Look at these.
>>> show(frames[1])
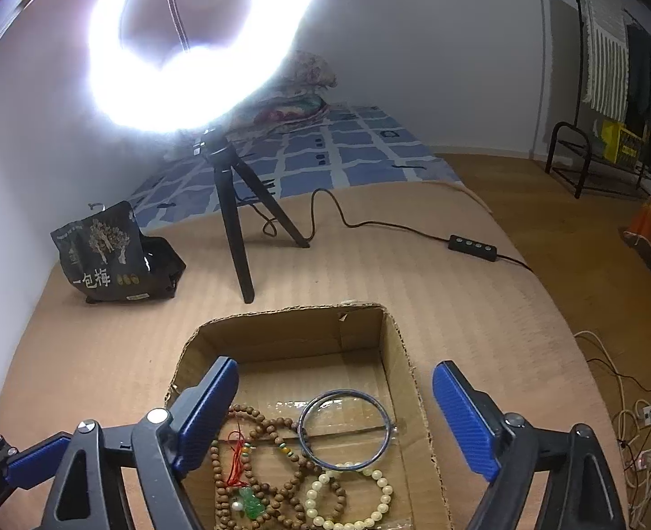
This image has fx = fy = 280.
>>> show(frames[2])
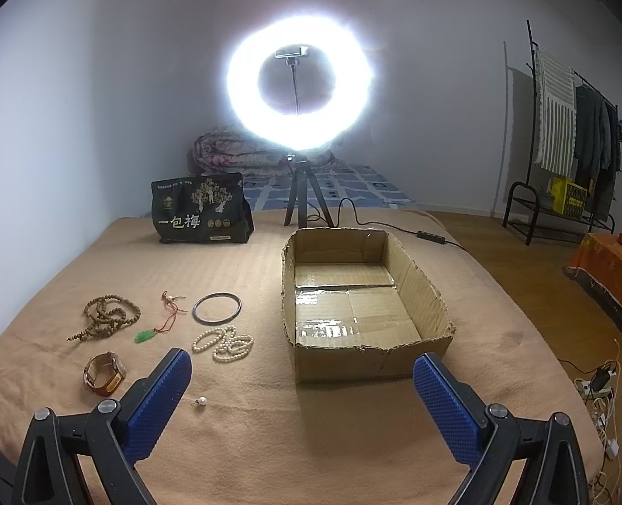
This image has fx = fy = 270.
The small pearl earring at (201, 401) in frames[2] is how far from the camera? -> about 218 millimetres
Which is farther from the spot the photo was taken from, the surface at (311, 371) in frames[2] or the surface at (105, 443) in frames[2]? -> the surface at (311, 371) in frames[2]
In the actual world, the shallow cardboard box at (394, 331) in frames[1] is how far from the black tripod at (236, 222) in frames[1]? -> about 210 millimetres
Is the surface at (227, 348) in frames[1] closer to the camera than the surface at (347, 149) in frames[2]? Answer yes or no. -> yes
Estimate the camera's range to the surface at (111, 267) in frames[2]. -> about 461 millimetres
